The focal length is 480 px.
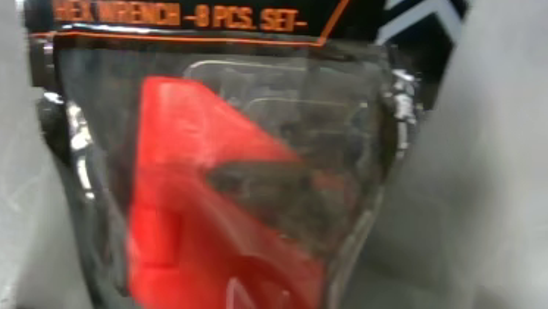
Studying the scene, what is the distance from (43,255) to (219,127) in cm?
5.2

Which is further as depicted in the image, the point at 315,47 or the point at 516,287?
the point at 516,287

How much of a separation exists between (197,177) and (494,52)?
0.230ft

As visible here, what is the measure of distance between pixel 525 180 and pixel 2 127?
0.372 feet

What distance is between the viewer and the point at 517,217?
0.363ft

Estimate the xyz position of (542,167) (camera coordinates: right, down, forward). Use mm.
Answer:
(60, 3, 109)

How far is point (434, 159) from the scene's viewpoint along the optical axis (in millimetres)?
107

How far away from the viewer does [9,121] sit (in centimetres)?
9.5

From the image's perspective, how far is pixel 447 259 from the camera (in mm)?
110

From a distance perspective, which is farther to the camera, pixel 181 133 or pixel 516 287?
pixel 516 287

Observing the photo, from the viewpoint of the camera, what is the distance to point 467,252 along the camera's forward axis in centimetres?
11.0

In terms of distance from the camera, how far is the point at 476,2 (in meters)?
0.103

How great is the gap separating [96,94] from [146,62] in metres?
0.010

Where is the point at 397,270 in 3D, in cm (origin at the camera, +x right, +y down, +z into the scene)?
(2.8, 2.6, 10.9)

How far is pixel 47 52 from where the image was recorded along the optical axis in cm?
7.8

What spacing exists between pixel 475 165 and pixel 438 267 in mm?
24

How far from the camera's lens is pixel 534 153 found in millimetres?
109

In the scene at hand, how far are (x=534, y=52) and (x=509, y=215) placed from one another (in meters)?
0.036

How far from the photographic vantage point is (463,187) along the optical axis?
10.8cm

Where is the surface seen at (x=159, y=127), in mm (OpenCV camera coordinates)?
(-19, -4, 78)
